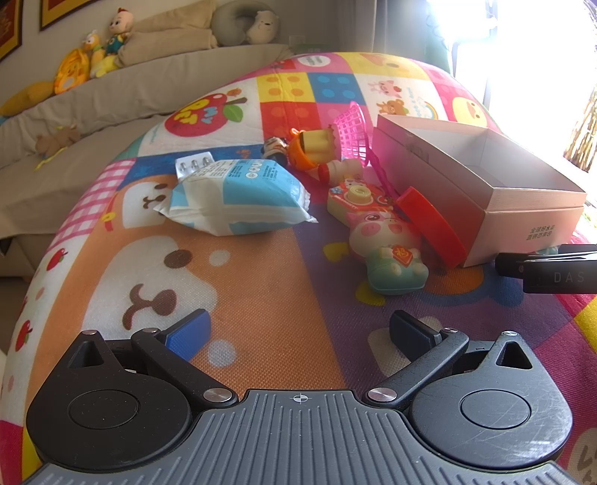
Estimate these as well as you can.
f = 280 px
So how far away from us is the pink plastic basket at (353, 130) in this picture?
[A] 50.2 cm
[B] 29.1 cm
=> [B]
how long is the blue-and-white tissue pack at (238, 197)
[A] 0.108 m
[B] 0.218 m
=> [A]
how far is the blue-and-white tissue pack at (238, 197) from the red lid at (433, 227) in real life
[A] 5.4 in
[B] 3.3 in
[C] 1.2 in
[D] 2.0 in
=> [A]
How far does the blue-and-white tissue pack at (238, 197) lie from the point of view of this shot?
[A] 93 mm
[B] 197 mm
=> [B]
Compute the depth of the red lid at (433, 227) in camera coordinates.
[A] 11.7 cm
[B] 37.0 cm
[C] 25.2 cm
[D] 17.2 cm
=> [D]
